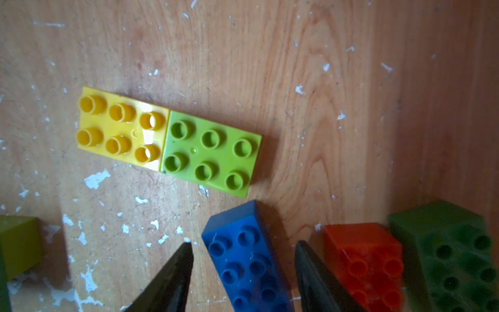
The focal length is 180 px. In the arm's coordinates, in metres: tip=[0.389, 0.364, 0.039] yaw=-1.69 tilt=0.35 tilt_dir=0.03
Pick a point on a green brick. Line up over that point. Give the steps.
Green brick: at (210, 154)
Going straight down, the gripper lands at: (246, 252)
Error right in the image ≈ -0.019 m
Error up in the image ≈ 0.050 m
Image right, in the arm's axes = (cos(yaw), sin(yaw)) = (cos(-1.69), sin(-1.69)) = (-0.119, -0.993)
Image up, in the arm's axes = (-sin(yaw), cos(yaw)) = (0.993, -0.119)
Move = error right * image right + error up * image up = -0.019 * (-0.119, -0.993) + 0.050 * (0.993, -0.119) = (0.052, 0.013) m
New position = tip + move = (0.389, 0.364) + (0.052, 0.013) = (0.441, 0.377) m
Length of the move = sqrt(0.052^2 + 0.013^2) = 0.054 m
Lined up to begin with (within 0.02 m)? 0.054 >= 0.02, so no
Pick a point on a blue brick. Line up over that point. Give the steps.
Blue brick: at (236, 241)
Going straight down, the gripper lands at: (246, 252)
Error right in the image ≈ -0.005 m
Error up in the image ≈ 0.007 m
Image right, in the arm's axes = (cos(yaw), sin(yaw)) = (cos(-1.69), sin(-1.69)) = (-0.119, -0.993)
Image up, in the arm's axes = (-sin(yaw), cos(yaw)) = (0.993, -0.119)
Move = error right * image right + error up * image up = -0.005 * (-0.119, -0.993) + 0.007 * (0.993, -0.119) = (0.008, 0.004) m
New position = tip + move = (0.389, 0.364) + (0.008, 0.004) = (0.397, 0.368) m
Length of the move = sqrt(0.008^2 + 0.004^2) = 0.009 m
Lined up to begin with (within 0.02 m)? 0.009 < 0.02, so yes
